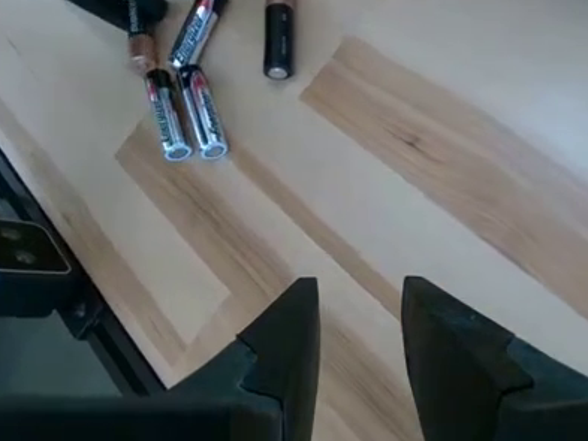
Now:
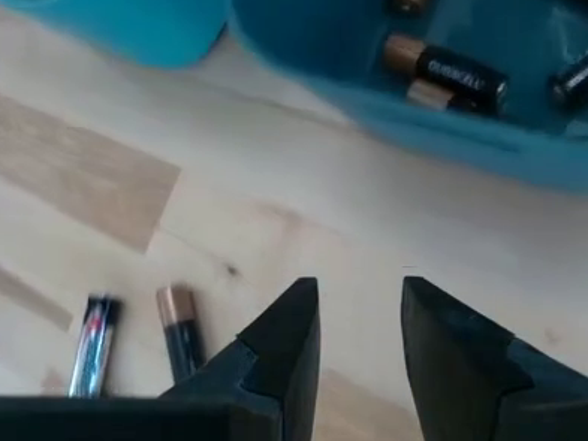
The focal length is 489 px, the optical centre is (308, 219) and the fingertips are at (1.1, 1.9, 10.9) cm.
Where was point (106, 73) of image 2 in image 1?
out of view
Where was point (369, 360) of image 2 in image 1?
[458, 68]
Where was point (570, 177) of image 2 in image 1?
out of view
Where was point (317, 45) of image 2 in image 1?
out of view
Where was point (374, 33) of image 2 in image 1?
out of view
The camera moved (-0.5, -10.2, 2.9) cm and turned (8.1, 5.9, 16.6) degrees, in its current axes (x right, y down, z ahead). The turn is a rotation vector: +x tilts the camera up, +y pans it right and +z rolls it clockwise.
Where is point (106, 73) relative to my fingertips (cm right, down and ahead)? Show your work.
Match in image 1: out of view, so can't triangulate
Estimated depth ≈ 27.4 cm
Right of the camera = (x - centre x) × depth / focal length = (106 - 308) × 27.4 / 489 = -11.3 cm
Down from the camera = (y - centre y) × depth / focal length = (73 - 219) × 27.4 / 489 = -8.2 cm
Offset = (right, down, depth) - fingertips = (-11.3, -8.2, 27.4) - (1.1, 1.9, 10.9) = (-12.4, -10.1, 16.5) cm
Between the fingers? no
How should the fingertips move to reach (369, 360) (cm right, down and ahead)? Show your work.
Match in image 1: (458, 68)
Lens distortion: small
Corrected for the turn = (458, 68) rotated by (-8.1, -5.9, -16.6) degrees = (364, 116)
Parallax in y = 116 - 360 = -244 px
Pixels from centre = 116 - 219 = -103 px
Depth = (focal length × move down - pixels from centre × move ahead) / parallax = (489 × (-10.2) - (-103) × 2.9) / (-244) = (-4987.8 - (-298.7)) / (-244) = -4689.1 / (-244) = 19.2 cm
Right of the camera = (x - centre x) × depth / focal length = (369 - 308) × 19.2 / 489 = 2.4 cm
Down from the camera = (y - centre y) × depth / focal length = (360 - 219) × 19.2 / 489 = 5.5 cm
Offset = (right, down, depth) - fingertips = (2.4, 5.5, 19.2) - (1.1, 1.9, 10.9) = (1.3, 3.6, 8.3) cm
Between the fingers? no
